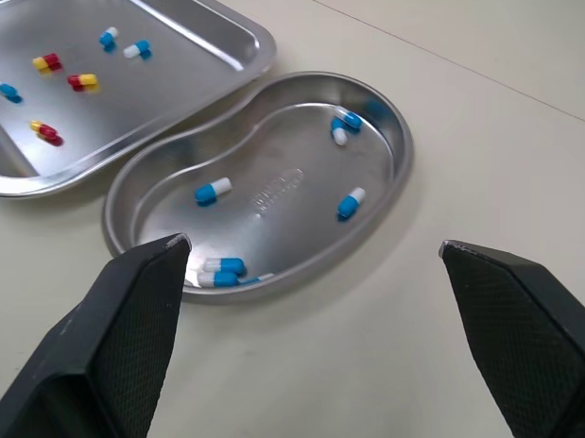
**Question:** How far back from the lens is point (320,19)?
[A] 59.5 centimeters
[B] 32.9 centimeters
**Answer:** B

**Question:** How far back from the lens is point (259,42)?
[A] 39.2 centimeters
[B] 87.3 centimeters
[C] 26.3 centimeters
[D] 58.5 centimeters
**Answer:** C

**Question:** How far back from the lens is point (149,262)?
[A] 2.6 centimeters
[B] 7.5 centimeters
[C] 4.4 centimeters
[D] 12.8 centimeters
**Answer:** B

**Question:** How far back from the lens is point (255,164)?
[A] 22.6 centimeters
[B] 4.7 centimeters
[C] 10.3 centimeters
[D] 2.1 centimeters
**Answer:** A

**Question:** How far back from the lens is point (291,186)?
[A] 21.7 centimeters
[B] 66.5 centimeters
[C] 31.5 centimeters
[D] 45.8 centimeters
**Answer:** A

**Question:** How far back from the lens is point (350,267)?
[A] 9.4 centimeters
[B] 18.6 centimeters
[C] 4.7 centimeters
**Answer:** B

